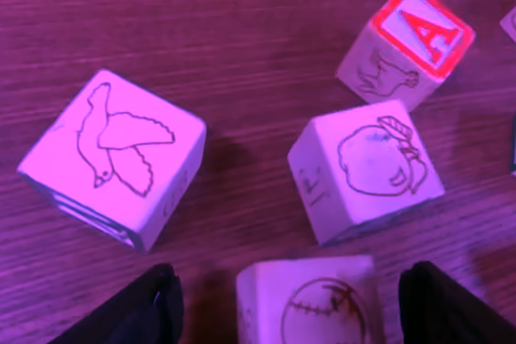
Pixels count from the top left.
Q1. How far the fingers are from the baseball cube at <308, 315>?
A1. 8 millimetres.

